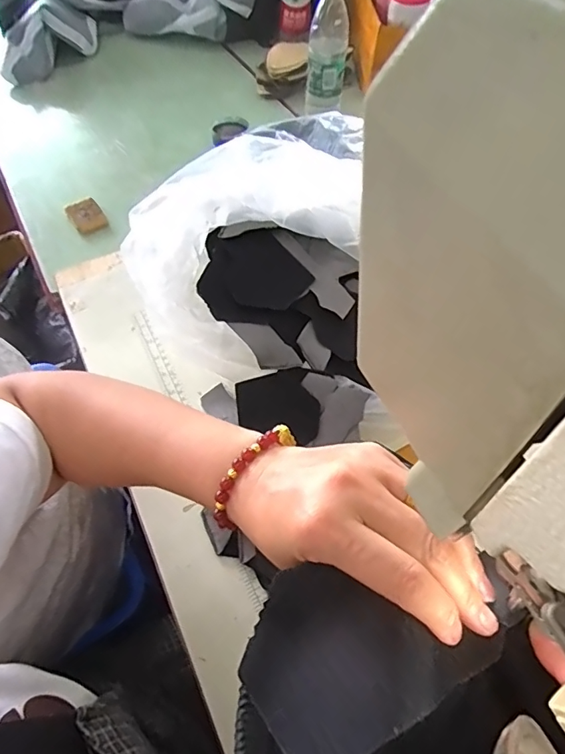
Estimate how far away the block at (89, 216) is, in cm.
74.5
